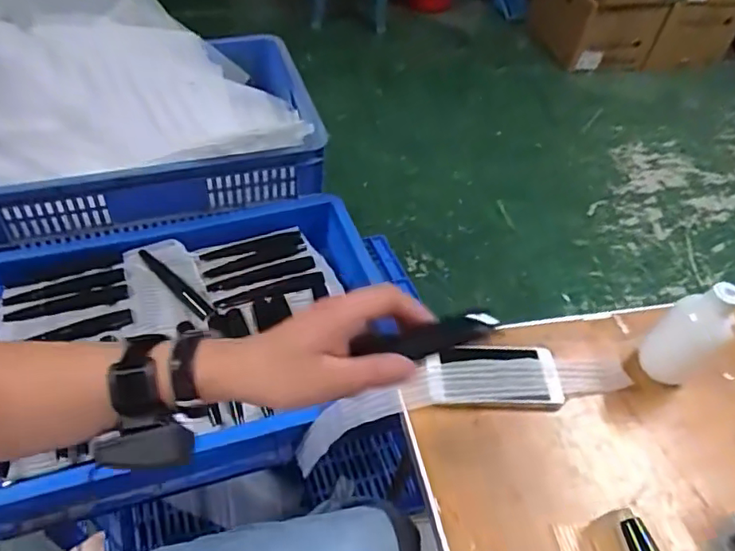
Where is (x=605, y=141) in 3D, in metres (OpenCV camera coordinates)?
(0.883, -0.500, 2.177)

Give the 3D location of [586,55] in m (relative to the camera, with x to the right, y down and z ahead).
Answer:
(0.903, -0.912, 2.416)

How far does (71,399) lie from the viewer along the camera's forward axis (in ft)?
1.280

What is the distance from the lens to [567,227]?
1932mm

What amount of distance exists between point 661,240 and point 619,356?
1399mm

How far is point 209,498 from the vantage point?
1.171m

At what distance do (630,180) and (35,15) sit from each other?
1.860 meters

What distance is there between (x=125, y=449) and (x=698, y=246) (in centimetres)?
197.1

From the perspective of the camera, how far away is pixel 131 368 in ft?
1.327

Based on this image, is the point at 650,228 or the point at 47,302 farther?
the point at 650,228

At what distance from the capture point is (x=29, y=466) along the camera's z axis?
653 mm

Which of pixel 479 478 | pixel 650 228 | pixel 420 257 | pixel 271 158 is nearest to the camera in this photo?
pixel 479 478

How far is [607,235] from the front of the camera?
190.4 cm

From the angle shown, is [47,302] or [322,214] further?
[322,214]

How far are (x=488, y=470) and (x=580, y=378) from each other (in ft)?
0.554

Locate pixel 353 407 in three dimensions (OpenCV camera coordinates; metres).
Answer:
(-0.017, 0.155, 0.667)

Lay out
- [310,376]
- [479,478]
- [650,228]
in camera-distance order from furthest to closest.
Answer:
[650,228] > [479,478] > [310,376]

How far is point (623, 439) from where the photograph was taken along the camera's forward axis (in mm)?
656

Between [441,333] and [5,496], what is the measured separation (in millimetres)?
553

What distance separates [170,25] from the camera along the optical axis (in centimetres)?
101.0

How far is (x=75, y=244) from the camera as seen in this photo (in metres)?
0.896

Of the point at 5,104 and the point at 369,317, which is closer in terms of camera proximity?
the point at 369,317

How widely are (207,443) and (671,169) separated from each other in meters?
2.042
